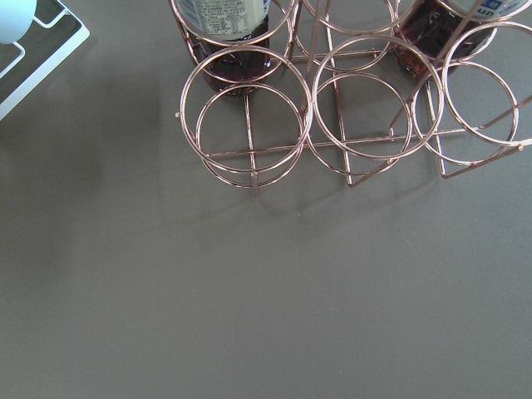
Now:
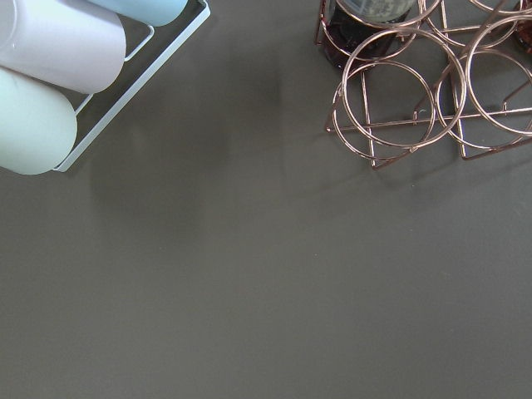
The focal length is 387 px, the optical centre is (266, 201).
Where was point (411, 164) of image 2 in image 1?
[296, 191]
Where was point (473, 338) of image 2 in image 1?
[363, 381]
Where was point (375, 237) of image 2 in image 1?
[258, 270]
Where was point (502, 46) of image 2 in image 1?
[389, 71]
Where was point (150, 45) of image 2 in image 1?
[22, 66]
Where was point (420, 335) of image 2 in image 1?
[305, 378]
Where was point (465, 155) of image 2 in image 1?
[350, 182]
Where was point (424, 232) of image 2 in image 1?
[310, 264]
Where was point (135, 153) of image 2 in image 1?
[1, 179]
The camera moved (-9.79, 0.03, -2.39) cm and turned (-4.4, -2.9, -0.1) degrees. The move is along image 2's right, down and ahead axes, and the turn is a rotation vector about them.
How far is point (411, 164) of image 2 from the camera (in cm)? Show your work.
In image 1: (296, 191)
Lens distortion: small
Without the rotation = (296, 191) rotated by (4.4, 2.9, 0.1) degrees = (316, 161)
Parallax in x = 316 − 411 = -95 px
Pixels from centre = 316 − 266 = 50 px
Depth = (focal length × move right − pixels from centre × move ahead) / parallax = (387 × (-9.79) − 50 × (-2.39)) / (-95) = (-3788.73 − (-119.5)) / (-95) = -3669.23 / (-95) = 38.6 cm
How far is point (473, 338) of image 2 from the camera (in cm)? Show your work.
In image 1: (363, 381)
Lens distortion: small
Without the rotation = (363, 381) rotated by (4.4, 2.9, 0.1) degrees = (380, 348)
Parallax in x = 380 − 473 = -93 px
Pixels from centre = 380 − 266 = 114 px
Depth = (focal length × move right − pixels from centre × move ahead) / parallax = (387 × (-9.79) − 114 × (-2.39)) / (-93) = (-3788.73 − (-272.46)) / (-93) = -3516.27 / (-93) = 37.8 cm
